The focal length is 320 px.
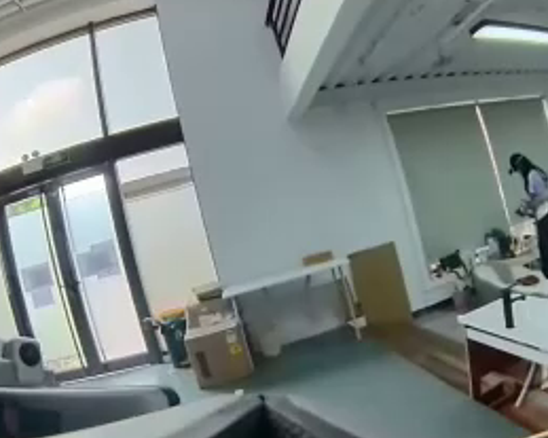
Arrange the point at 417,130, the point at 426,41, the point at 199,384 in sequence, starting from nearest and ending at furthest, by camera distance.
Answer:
the point at 199,384 → the point at 426,41 → the point at 417,130

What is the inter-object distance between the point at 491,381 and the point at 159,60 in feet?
14.65

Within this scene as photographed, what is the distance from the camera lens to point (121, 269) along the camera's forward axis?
3.36 meters

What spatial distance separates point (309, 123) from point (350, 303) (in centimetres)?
202.6

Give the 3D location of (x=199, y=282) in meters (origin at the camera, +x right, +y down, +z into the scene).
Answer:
(-0.824, 0.706, 3.453)

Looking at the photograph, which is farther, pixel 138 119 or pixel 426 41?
pixel 138 119

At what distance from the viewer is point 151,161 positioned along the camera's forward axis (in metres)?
3.51

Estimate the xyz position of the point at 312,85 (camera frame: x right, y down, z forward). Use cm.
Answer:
(34.9, -121.1, 280.0)

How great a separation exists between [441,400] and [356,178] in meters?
2.55

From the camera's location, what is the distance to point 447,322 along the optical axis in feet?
10.15

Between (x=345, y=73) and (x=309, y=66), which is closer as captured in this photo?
(x=309, y=66)

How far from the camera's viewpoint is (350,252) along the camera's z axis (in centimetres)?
348.8

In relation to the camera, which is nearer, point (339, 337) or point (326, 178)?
point (339, 337)

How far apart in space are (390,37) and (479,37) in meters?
0.79

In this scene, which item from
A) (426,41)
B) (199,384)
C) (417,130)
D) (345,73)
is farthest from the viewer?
(417,130)

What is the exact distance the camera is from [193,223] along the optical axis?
138.33 inches

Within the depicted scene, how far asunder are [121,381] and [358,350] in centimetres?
242.5

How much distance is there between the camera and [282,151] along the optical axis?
11.406 ft

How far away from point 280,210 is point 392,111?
77.47 inches

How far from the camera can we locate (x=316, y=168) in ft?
11.55

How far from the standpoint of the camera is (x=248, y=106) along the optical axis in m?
3.46

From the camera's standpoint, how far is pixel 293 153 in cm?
349.4

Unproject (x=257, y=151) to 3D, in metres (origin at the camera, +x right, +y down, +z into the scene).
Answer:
(-0.180, -0.736, 3.430)
